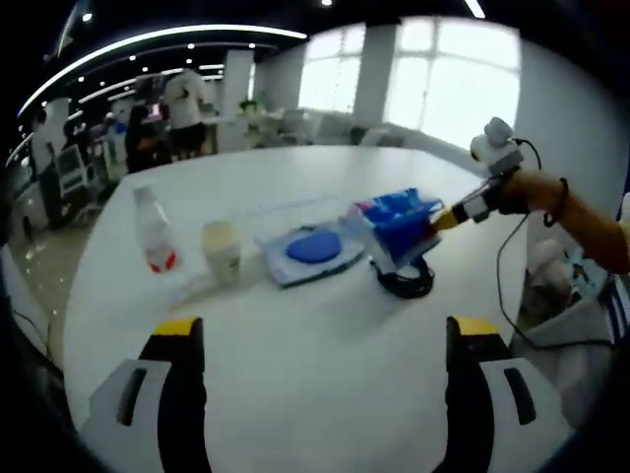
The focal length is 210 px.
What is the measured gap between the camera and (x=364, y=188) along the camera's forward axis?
0.679m

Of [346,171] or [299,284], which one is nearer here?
[299,284]

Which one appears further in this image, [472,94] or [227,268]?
[472,94]

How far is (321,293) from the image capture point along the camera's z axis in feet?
0.992

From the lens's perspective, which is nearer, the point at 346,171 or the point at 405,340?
the point at 405,340

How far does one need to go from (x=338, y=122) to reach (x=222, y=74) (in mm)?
4164

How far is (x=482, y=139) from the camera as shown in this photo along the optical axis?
202mm

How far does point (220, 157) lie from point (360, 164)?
65.6 cm

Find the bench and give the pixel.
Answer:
(326, 394)

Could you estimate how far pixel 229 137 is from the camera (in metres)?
2.586

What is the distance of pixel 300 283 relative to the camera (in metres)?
0.314

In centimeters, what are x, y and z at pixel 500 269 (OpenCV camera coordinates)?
(46.6, 10.0, 39.4)

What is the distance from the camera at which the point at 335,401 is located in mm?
170

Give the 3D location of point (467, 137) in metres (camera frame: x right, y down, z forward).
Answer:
(1.573, -1.024, 1.711)

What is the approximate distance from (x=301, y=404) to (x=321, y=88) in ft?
14.185

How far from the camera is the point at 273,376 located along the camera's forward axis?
187mm

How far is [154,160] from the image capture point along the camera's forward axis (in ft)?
5.240

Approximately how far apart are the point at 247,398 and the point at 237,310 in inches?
4.84
